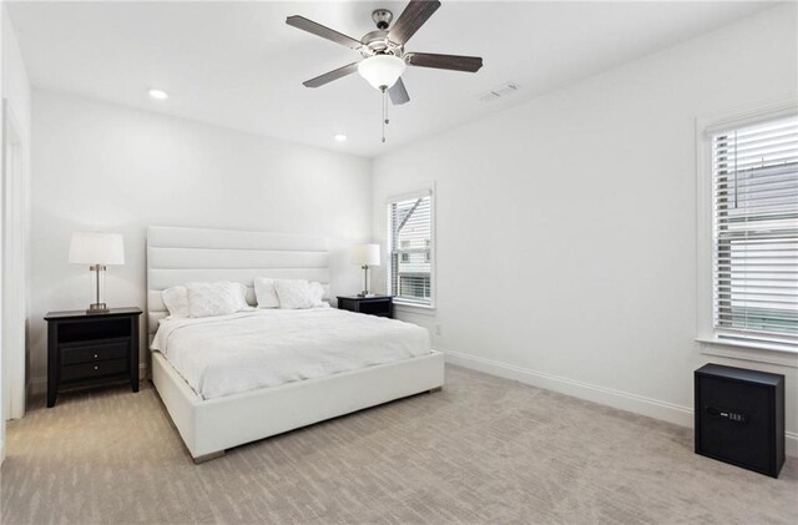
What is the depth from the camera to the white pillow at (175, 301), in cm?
391.6
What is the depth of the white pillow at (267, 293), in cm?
452.0
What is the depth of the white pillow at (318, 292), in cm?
479.9
